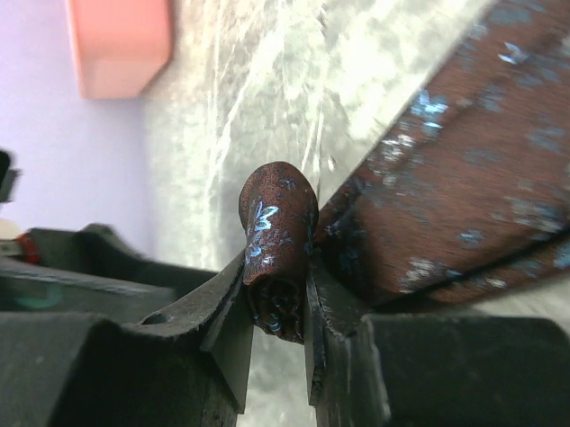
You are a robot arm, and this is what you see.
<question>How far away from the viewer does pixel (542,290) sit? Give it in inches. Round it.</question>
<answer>Looks like 3 in.</answer>
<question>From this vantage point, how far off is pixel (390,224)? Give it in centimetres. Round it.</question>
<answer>Its depth is about 10 cm.</answer>
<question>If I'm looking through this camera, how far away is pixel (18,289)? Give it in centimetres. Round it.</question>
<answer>14 cm, roughly.</answer>
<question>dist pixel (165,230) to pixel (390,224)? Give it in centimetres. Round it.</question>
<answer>I'd say 45 cm.</answer>
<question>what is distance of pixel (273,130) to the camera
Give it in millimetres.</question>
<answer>182 mm from the camera.</answer>
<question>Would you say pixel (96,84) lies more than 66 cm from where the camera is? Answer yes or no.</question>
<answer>No</answer>
